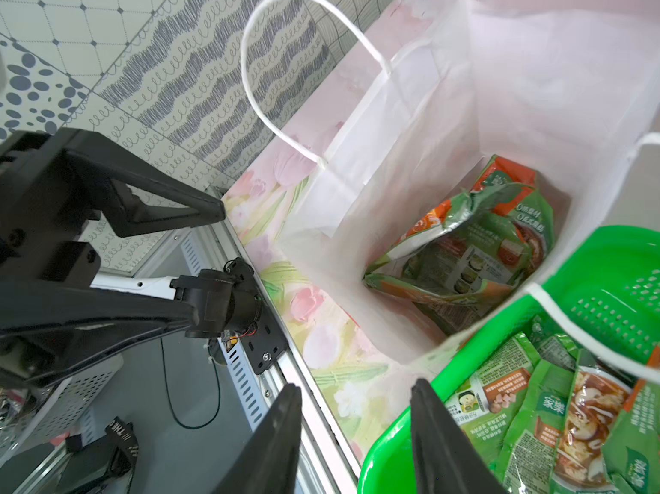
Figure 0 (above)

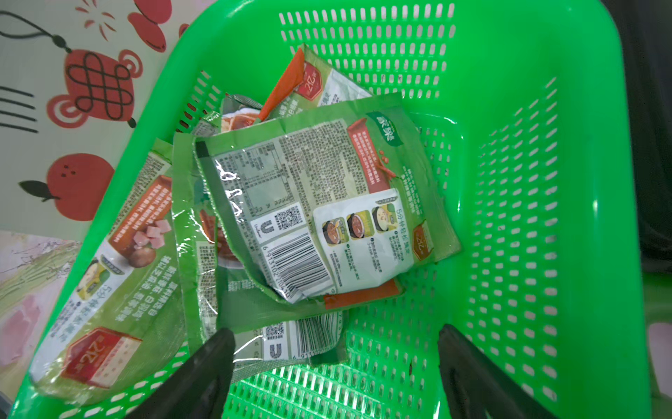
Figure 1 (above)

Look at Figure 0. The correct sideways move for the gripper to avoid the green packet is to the left.
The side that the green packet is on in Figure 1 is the left.
